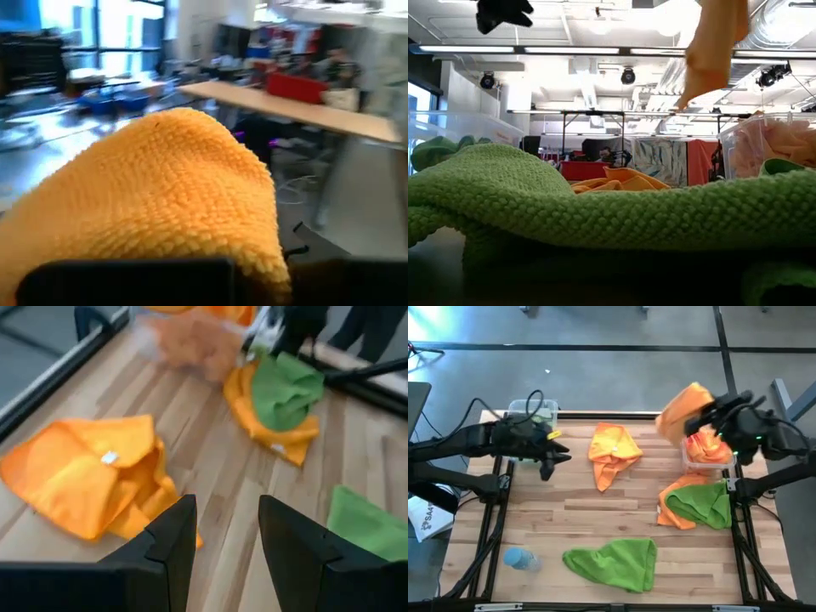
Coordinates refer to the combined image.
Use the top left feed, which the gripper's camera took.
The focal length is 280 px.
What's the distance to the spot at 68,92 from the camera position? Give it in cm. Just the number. 245.9
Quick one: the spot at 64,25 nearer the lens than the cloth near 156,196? nope
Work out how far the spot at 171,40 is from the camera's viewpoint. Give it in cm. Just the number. 520.5
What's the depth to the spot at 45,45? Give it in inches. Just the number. 84.0
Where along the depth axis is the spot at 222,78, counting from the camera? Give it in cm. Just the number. 335.2
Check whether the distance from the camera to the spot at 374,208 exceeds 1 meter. yep
